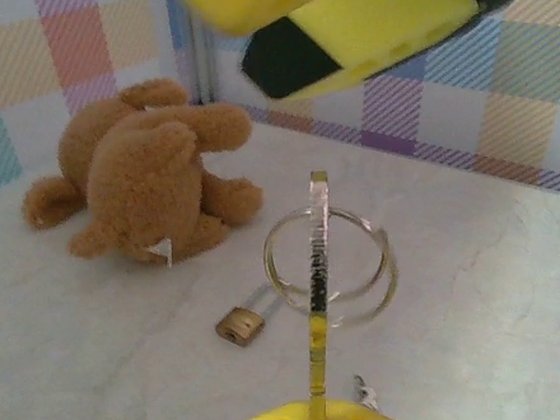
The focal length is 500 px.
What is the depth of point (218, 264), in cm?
46.9
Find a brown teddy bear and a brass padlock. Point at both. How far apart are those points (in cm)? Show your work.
Brown teddy bear: at (133, 148), depth ≈ 41.7 cm
Brass padlock: at (242, 323), depth ≈ 38.7 cm
Gap in the image plane ≈ 17.1 cm
Depth gap = 41.7 − 38.7 = 3.0 cm
Total distance = √(gap in the image plane² + depth gap²) = √(17.1² + 3.0²) = 17.4 cm
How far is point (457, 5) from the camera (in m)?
0.131
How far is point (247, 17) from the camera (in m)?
0.080
